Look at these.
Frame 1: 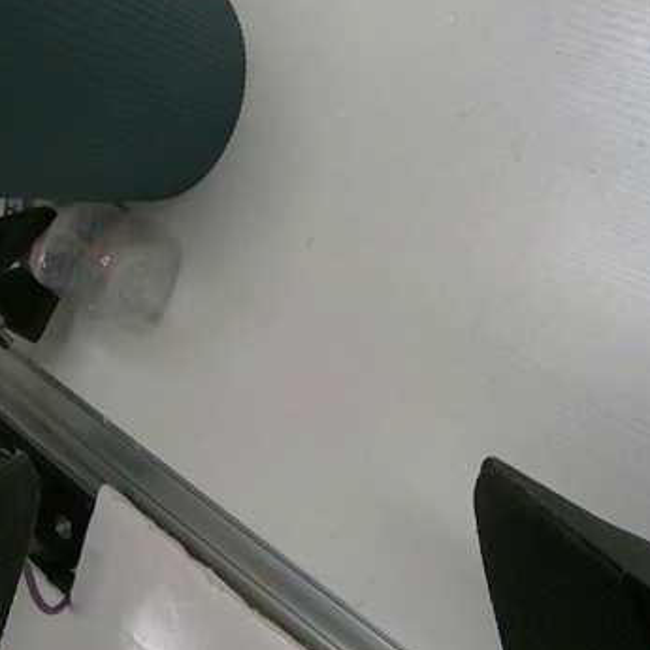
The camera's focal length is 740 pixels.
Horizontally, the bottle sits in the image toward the left.
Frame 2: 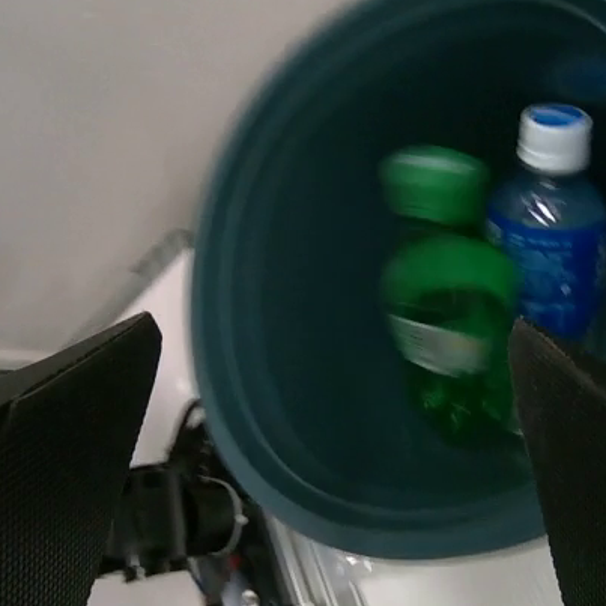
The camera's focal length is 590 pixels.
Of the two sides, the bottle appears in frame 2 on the right.
